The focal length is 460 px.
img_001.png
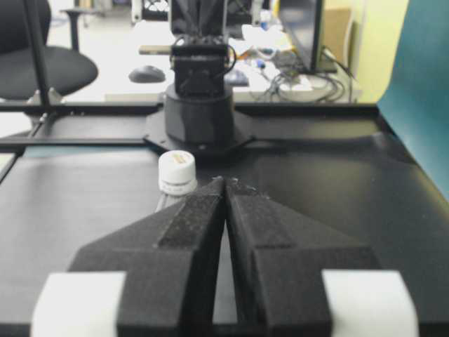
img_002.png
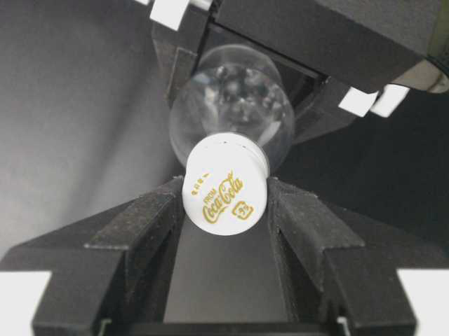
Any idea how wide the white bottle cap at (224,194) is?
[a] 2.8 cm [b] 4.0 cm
a

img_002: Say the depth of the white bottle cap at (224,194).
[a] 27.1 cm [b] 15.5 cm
b

